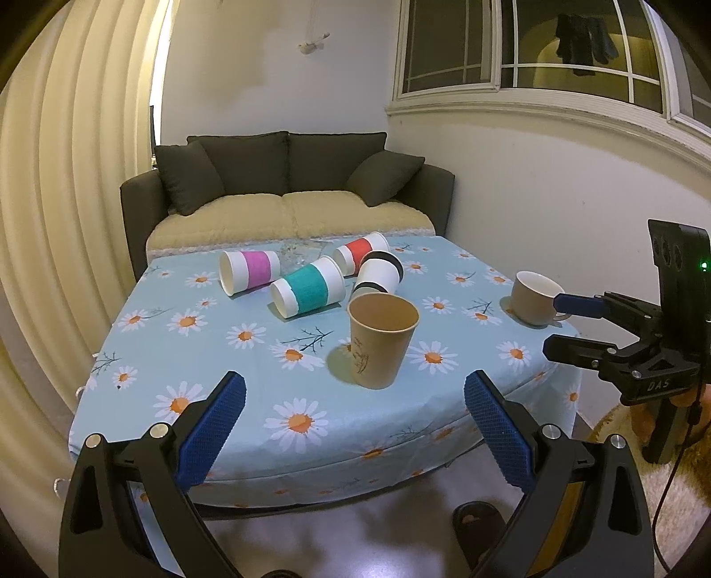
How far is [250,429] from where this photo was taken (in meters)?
0.223

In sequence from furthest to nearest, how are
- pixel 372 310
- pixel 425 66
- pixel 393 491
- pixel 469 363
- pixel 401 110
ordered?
pixel 401 110
pixel 425 66
pixel 393 491
pixel 469 363
pixel 372 310

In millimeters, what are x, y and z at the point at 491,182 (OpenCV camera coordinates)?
(508, -434, 884)

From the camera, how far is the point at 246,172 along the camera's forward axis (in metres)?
1.175

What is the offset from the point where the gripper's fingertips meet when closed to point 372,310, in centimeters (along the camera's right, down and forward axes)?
(1.6, -2.2, 15.9)

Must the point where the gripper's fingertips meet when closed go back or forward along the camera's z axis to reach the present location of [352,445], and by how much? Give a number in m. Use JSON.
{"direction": "forward", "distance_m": 0.116}

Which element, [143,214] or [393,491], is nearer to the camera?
[393,491]

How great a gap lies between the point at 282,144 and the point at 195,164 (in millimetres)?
487

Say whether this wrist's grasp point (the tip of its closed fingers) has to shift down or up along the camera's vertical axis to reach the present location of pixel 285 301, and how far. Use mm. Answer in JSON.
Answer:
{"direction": "up", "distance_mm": 30}

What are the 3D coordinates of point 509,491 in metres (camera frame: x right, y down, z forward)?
(0.394, 0.500, 0.497)

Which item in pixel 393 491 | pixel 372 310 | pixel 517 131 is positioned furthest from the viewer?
pixel 517 131

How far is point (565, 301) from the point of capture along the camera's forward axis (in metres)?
0.205

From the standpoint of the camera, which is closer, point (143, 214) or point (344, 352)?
point (344, 352)

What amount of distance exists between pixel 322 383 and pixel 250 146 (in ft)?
4.255

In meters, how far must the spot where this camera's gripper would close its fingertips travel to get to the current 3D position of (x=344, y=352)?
0.207

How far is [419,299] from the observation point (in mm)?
457

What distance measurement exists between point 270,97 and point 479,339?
61.10 inches

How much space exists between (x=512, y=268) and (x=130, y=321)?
1.084 meters

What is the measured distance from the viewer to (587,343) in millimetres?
127

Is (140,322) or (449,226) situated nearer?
(140,322)

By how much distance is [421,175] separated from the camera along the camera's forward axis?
1.116 metres

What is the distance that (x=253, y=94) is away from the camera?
3.673 ft

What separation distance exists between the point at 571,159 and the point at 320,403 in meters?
0.890

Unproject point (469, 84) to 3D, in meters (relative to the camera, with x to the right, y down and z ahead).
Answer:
(0.475, -0.900, 0.822)

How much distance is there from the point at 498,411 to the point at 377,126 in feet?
5.785

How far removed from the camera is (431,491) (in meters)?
0.517

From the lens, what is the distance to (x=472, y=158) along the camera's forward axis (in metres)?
0.940
